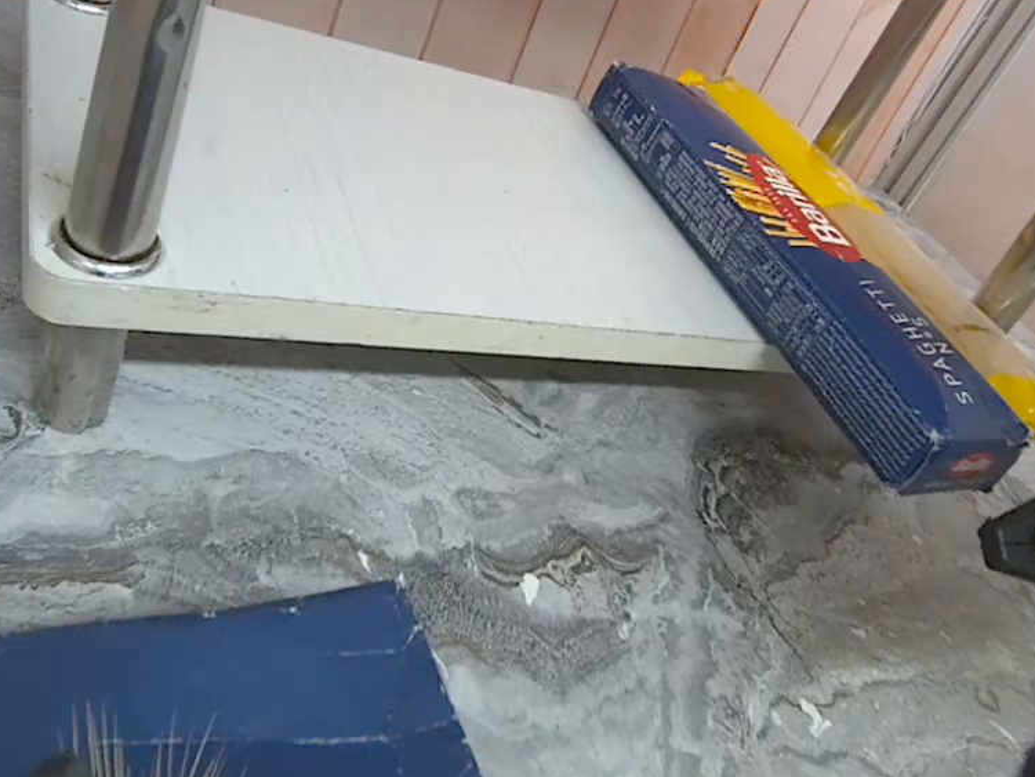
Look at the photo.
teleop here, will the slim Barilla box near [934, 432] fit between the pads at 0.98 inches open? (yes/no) No.
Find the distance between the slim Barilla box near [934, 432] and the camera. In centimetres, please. The depth is 34.0 centimetres.
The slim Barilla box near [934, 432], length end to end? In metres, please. Estimated 0.258 metres.
